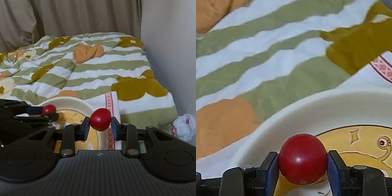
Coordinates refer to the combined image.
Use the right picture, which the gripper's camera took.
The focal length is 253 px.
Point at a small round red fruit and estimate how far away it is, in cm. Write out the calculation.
Position in the image: (302, 158)
Opposite edges: (302, 134), (302, 185)
Size in pixels = 185 − 134 = 51 px
Actual size ≈ 3.0 cm
Depth = focal length × actual size ÷ size in pixels = 253 × 3.0 ÷ 51 = 14.9 cm
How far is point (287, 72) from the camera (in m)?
0.43
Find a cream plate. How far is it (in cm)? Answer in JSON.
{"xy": [371, 102], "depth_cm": 18.9}
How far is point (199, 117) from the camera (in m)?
0.41
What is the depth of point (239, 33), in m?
0.58
